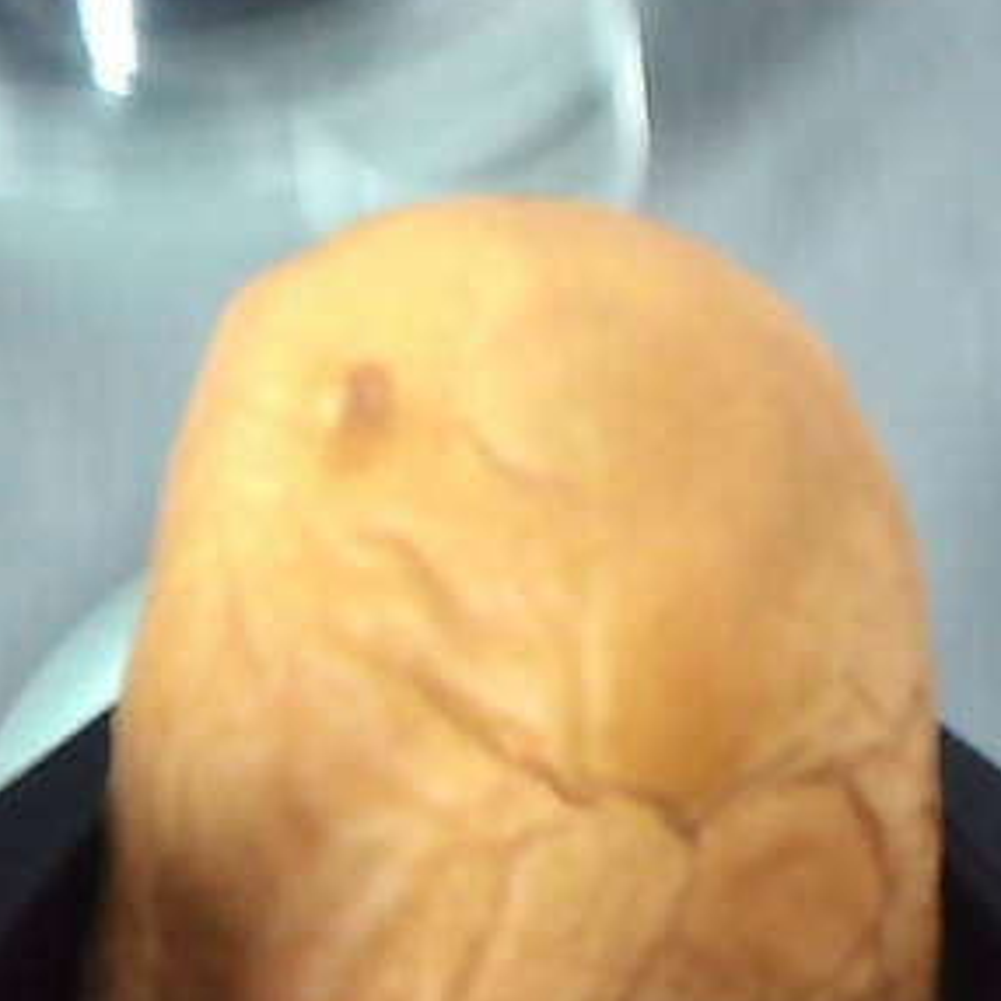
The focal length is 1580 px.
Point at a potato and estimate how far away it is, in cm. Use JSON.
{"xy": [523, 729], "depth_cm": 7.8}
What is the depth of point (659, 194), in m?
0.423
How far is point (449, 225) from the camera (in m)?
0.104
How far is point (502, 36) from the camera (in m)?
0.289
